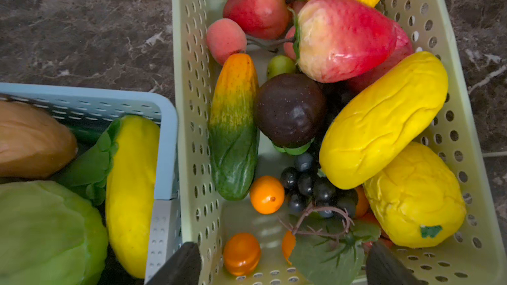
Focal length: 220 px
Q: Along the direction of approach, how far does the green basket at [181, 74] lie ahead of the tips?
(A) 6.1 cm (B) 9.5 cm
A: B
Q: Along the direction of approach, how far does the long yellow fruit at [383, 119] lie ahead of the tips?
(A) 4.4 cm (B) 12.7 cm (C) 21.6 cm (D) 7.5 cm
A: D
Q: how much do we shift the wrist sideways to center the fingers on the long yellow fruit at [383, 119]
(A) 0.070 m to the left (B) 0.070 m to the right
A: B
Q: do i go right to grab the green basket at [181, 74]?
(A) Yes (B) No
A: B
